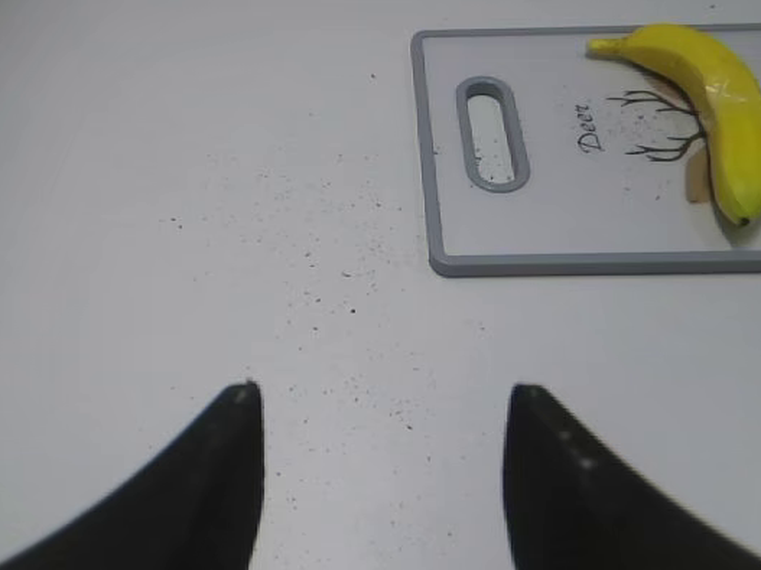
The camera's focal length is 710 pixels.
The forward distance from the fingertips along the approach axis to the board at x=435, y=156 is 13.8 in.
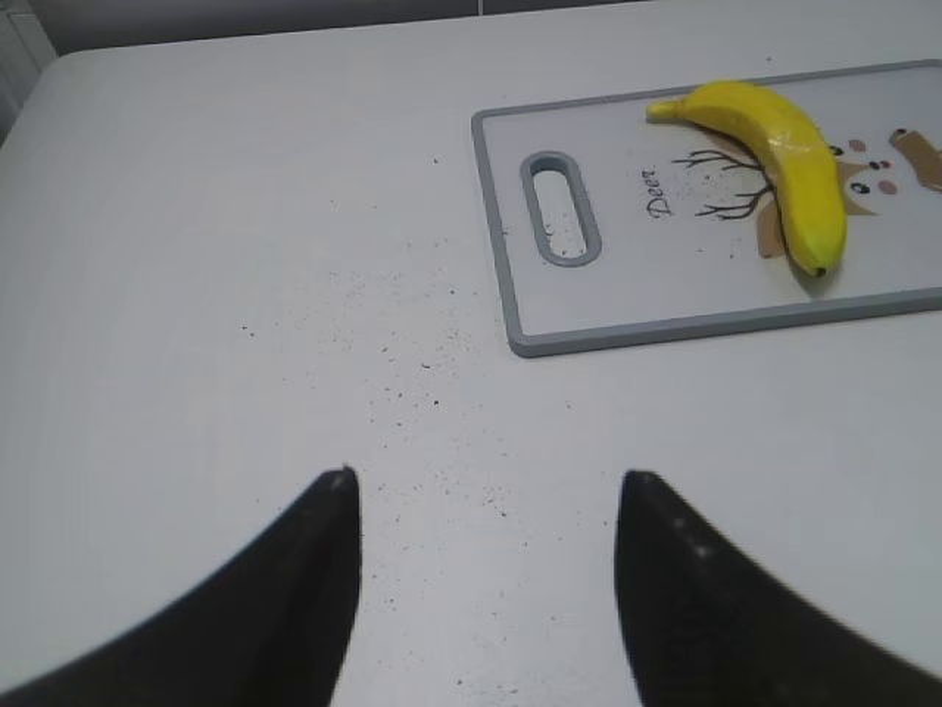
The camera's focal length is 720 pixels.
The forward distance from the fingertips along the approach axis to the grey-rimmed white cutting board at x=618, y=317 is 11.4 in.
